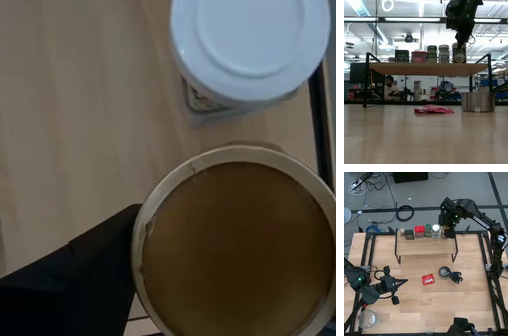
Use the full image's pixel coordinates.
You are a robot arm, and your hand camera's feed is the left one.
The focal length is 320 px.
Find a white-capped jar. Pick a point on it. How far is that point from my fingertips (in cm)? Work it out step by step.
Where the fingertips would meet: at (234, 215), depth ≈ 10.9 cm
White-capped jar: at (249, 37), depth ≈ 8.6 cm
Ahead = object depth − fingertip depth = 8.6 − 10.9 = -2.3 cm
Right of the fingertips ≈ 0.2 cm
Down from the fingertips ≈ -5.2 cm
Distance = √(ahead² + right² + down²) = √((-2.3)² + 0.2² + (-5.2)²) = 5.7 cm
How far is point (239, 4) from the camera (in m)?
0.086
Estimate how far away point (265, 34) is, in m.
0.086
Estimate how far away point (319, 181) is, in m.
0.082
